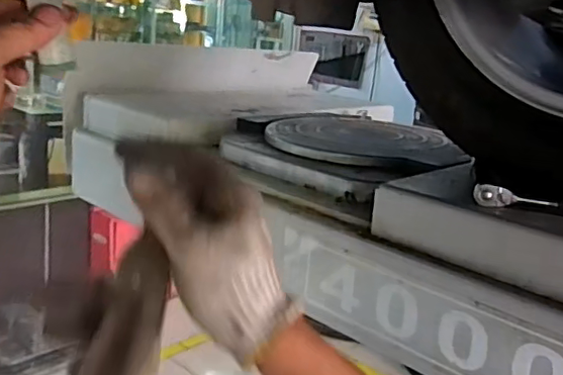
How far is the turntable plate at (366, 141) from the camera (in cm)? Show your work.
Endpoints: (264, 132), (468, 155)
True span ≈ 31.9 cm
Apparent span = √((468 - 264)² + (155 - 132)²) = 205 px
Focal length ≈ 570 px
Depth = focal length × true span / apparent span = 570 × 31.9 / 205 = 88.7 cm
